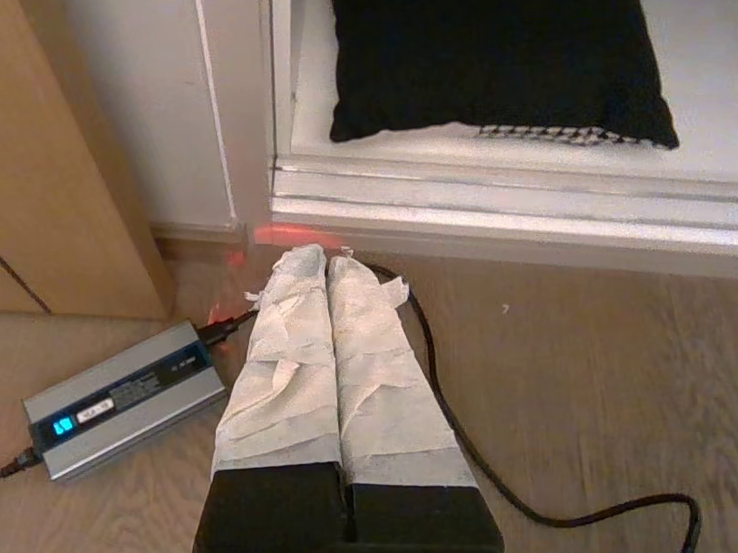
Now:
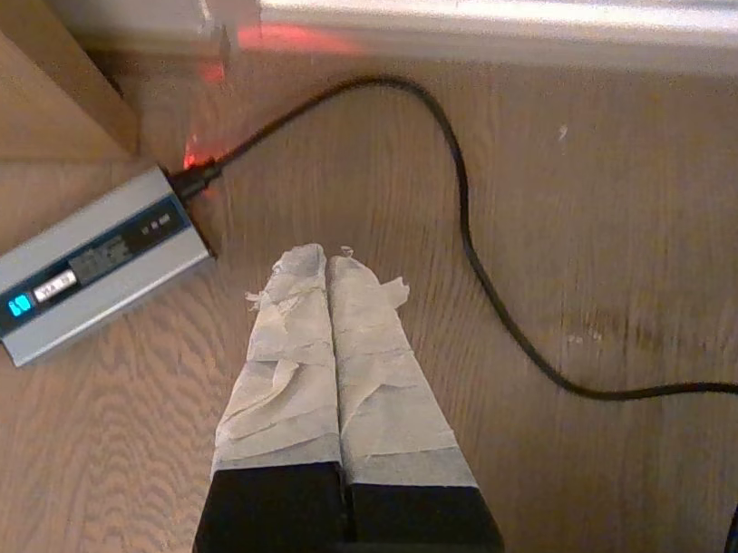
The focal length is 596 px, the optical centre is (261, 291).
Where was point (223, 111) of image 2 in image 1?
[240, 286]
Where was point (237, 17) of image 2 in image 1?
[255, 219]
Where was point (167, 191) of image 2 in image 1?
[194, 339]
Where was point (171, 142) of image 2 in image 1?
[198, 309]
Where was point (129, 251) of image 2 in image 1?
[159, 384]
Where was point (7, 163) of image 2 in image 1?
[66, 319]
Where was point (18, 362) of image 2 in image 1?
[54, 475]
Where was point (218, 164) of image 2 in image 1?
[236, 321]
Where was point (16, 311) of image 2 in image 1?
[59, 430]
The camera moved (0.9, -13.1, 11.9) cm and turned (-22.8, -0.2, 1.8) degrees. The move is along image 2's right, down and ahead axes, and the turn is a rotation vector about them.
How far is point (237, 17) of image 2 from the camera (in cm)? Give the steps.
Same point in image 1: (255, 219)
Lens distortion: small
Without the rotation = (255, 219) rotated by (22.8, 0.2, -1.8) degrees = (250, -48)
Parallax in y = -48 − 17 = -65 px
Pixels from centre = -48 − 291 = -339 px
Depth = (focal length × move down − pixels from centre × move ahead) ÷ parallax = (596 × (-13.1) − (-339) × 11.9) ÷ (-65) = (-7807.6 − (-4034.1)) ÷ (-65) = -3773.5 ÷ (-65) = 58.1 cm
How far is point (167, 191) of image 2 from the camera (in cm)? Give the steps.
Same point in image 1: (194, 339)
Lens distortion: small
Without the rotation = (194, 339) rotated by (22.8, 0.2, -1.8) degrees = (191, 97)
Parallax in y = 97 − 191 = -94 px
Pixels from centre = 97 − 291 = -194 px
Depth = (focal length × move down − pixels from centre × move ahead) ÷ parallax = (596 × (-13.1) − (-194) × 11.9) ÷ (-94) = (-7807.6 − (-2308.6)) ÷ (-94) = -5499 ÷ (-94) = 58.5 cm
